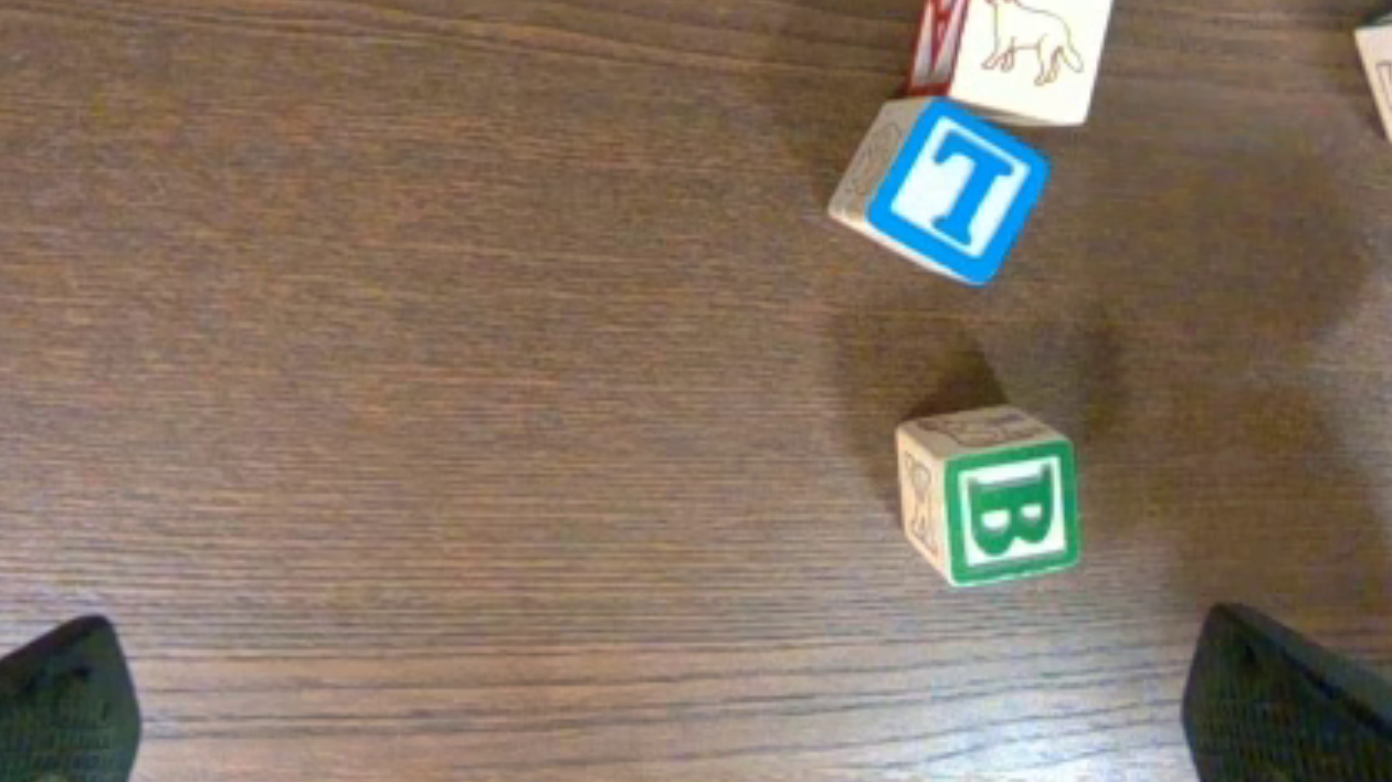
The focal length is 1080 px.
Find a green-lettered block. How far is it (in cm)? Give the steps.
Location: (986, 465)
Opposite edges: (978, 413), (1003, 577)
Size in pixels = sqrt((1003 - 978)**2 + (577 - 413)**2) = 166 px
Real size ~ 3.7 cm
Depth = focal length * real size / size in pixels = 1080 * 3.7 / 166 = 24.1 cm
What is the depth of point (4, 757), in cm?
7.6
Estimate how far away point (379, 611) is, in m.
0.253
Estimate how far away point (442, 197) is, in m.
0.242
